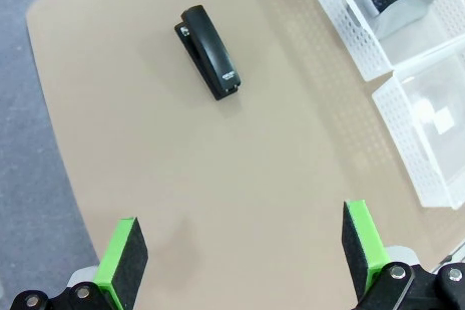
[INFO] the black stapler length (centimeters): 11.8
